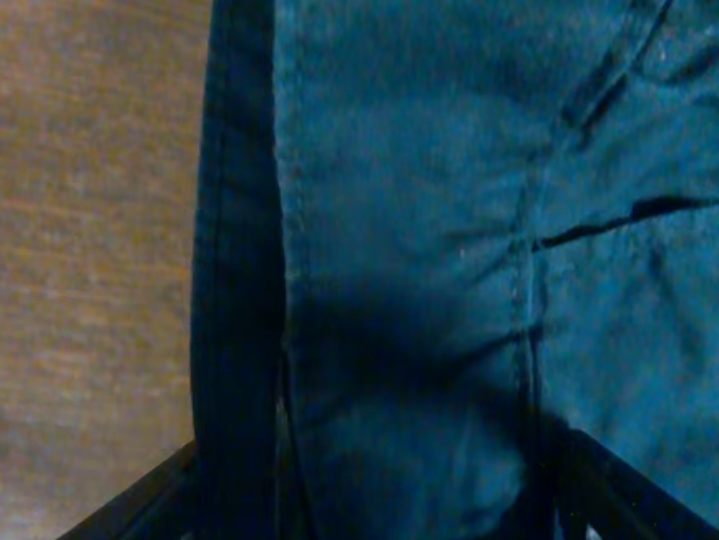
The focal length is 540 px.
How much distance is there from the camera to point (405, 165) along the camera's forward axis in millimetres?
124

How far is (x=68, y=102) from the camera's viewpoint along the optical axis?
116mm

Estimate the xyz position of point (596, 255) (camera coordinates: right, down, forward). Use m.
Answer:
(0.056, -0.004, 0.123)

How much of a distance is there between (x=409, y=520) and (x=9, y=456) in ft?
0.250

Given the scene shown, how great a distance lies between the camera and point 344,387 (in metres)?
0.112

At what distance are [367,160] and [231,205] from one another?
32mm

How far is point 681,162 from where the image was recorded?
0.432 ft

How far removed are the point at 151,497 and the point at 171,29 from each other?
98 millimetres

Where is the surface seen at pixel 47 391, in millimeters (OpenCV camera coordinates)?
(-59, 23, 106)

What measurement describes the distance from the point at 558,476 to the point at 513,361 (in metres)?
0.028

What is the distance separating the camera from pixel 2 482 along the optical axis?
102mm

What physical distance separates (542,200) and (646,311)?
36 mm

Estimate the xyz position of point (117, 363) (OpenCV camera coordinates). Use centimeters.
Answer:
(-4.7, 1.8, 10.9)

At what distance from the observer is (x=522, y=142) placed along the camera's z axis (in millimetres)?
127

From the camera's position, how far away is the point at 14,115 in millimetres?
113

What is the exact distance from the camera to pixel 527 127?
0.421ft

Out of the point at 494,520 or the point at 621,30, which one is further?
the point at 621,30

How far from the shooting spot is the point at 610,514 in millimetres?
70

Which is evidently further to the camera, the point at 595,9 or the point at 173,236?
the point at 595,9

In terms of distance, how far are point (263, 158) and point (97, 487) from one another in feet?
0.241
